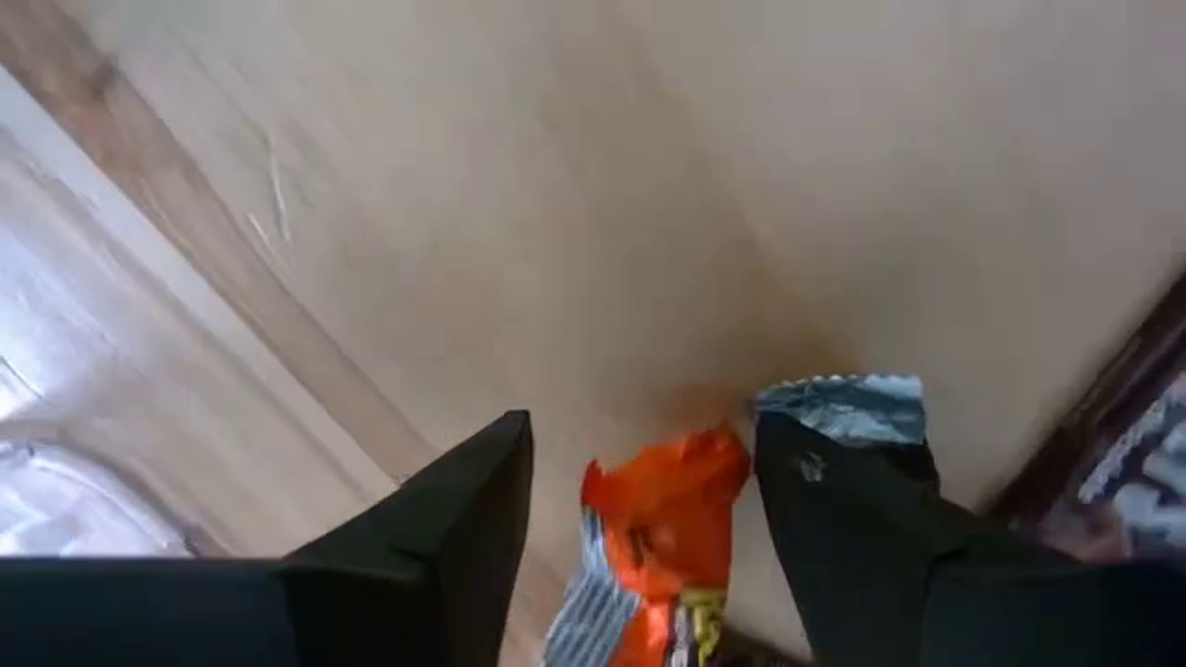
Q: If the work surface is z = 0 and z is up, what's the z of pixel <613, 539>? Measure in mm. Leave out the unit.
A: 23
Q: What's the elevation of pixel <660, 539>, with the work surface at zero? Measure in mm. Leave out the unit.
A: 23
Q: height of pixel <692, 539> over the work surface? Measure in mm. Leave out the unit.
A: 22
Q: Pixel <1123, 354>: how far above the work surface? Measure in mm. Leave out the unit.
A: 0
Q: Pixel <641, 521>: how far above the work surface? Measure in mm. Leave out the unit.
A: 23
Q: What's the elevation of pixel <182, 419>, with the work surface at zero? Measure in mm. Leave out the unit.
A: 0
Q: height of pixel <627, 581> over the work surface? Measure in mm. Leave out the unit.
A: 25
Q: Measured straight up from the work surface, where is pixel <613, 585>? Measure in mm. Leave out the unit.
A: 24
